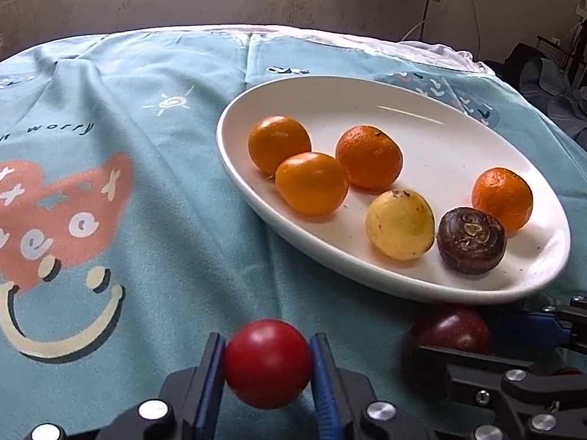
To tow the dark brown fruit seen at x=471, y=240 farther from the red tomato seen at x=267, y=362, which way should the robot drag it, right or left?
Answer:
right
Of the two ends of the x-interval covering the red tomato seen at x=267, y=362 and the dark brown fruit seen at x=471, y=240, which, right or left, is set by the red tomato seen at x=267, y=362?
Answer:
left
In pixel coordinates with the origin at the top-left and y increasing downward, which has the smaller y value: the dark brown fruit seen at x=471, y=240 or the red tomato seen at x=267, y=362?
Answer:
the dark brown fruit
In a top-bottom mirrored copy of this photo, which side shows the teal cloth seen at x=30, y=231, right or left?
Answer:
left
